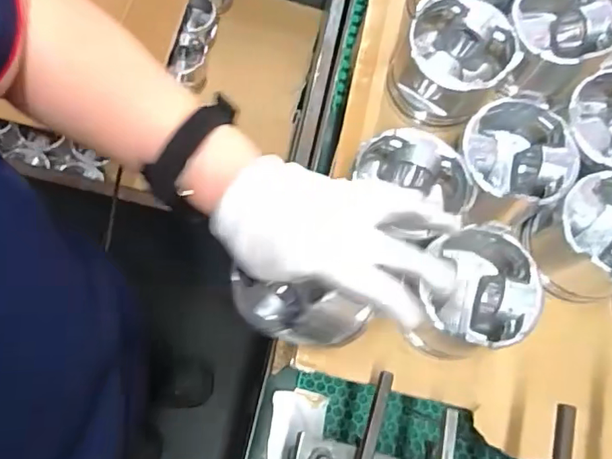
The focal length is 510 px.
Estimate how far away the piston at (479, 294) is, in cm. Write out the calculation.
Opposite edges: (416, 291), (545, 292)
Actual size ~ 11.1 cm
Size in pixels = sqrt((545 - 416)**2 + (292 - 291)**2) = 129 px
Distance from the camera = focal length * actual size / size in pixels = 510 * 11.1 / 129 = 43.9 cm
